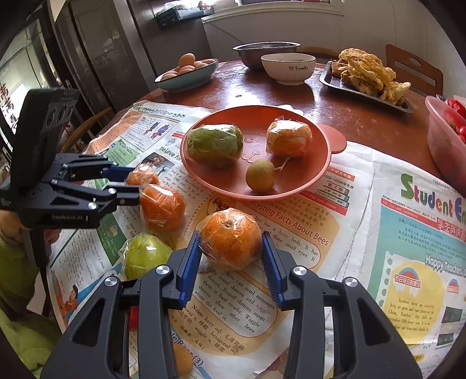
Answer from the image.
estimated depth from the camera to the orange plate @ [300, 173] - 151 mm.
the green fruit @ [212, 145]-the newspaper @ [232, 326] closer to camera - The newspaper.
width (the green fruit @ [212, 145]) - 51 mm.
